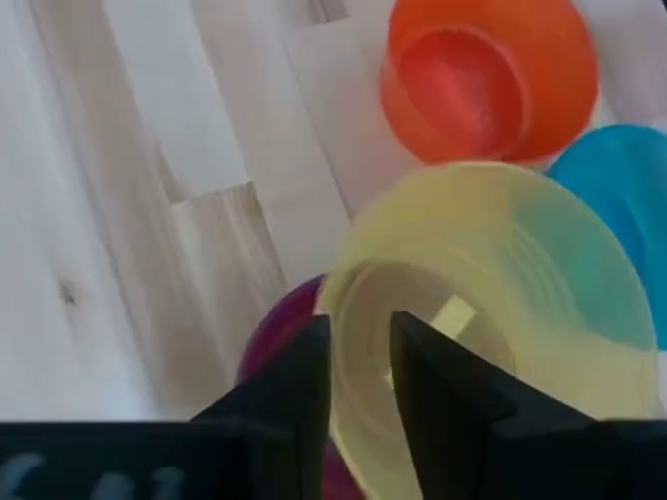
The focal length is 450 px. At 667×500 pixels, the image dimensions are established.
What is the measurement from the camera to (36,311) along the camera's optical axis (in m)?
0.20

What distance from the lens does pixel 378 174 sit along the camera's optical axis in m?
0.26

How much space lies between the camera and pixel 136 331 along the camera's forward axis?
213 millimetres

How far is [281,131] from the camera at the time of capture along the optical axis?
0.25 m

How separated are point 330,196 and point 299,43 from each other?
9.3cm

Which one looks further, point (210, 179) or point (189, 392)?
point (210, 179)

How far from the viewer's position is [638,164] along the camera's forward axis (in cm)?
27.3

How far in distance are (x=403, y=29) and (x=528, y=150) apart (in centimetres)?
10.0

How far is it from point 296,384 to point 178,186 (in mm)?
185

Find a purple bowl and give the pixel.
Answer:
[284, 327]

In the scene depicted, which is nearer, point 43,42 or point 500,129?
point 43,42

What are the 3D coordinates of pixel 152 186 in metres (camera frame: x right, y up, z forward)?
(-0.093, 0.032, 0.227)

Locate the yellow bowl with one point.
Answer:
[495,278]

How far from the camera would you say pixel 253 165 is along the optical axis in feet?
0.79

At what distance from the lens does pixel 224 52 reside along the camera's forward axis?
0.816ft

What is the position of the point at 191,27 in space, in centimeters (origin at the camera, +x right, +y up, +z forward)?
(-7.9, 12.4, 24.7)

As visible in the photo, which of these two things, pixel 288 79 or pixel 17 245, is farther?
pixel 288 79

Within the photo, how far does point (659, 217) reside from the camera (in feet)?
0.93

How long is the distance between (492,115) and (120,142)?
0.21 meters
